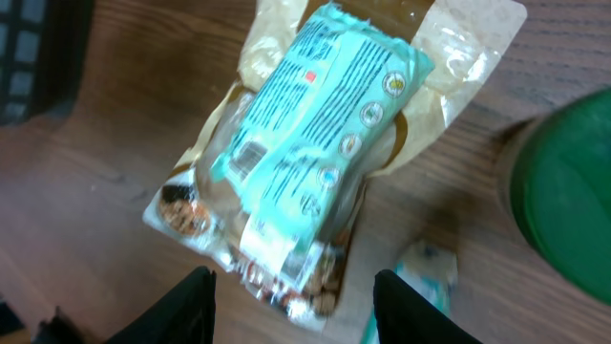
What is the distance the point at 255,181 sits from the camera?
0.551 ft

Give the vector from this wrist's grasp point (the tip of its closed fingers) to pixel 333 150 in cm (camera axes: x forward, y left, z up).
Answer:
(6.1, -1.6, 4.5)

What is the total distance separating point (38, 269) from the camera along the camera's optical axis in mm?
389

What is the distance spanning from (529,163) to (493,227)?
90 mm

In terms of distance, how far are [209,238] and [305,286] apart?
3.09 inches

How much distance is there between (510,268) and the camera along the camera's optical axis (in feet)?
0.537

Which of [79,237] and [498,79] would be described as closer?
[498,79]

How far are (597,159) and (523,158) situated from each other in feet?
0.055

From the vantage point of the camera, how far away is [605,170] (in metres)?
0.082

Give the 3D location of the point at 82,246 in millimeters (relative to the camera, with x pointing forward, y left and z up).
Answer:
(343, 246, -84)

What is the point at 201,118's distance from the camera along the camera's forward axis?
25.5 cm

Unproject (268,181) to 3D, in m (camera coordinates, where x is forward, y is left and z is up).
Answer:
(0.165, 0.018, -0.006)

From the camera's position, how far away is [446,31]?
6.40 inches

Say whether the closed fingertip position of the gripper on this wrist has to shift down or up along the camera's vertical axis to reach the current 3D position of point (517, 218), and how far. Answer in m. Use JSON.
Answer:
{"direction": "up", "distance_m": 0.020}

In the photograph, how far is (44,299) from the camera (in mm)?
386

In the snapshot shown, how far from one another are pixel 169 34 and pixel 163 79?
1.52 inches

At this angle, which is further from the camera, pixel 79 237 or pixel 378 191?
pixel 79 237

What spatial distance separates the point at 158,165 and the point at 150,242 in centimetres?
7.4

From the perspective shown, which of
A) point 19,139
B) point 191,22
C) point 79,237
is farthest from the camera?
point 19,139

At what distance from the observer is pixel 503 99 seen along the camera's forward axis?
162 millimetres

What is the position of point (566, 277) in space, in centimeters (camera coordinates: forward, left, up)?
(8.8, -7.6, -3.1)

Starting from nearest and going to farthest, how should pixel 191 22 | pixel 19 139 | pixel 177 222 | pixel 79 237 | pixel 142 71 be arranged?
pixel 177 222, pixel 191 22, pixel 142 71, pixel 79 237, pixel 19 139

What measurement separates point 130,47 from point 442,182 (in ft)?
0.973

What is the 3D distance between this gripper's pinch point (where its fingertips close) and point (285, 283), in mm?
107

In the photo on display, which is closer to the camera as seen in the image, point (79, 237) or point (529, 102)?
point (529, 102)

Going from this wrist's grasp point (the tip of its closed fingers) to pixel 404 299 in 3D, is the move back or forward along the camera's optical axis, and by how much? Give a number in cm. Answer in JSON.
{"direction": "back", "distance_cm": 2.2}

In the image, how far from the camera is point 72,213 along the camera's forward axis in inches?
13.79
